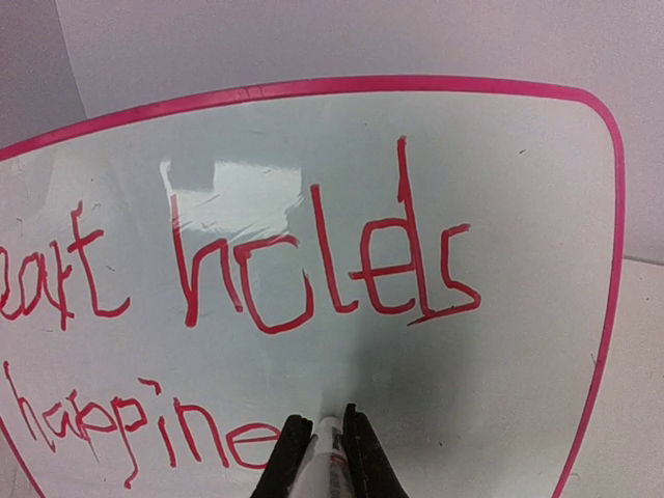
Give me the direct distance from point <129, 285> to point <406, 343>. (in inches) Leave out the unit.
4

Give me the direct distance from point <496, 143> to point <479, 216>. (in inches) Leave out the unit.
1

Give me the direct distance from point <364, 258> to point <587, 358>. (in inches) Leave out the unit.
5

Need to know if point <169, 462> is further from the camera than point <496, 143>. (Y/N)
Y.

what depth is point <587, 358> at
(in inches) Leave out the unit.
5

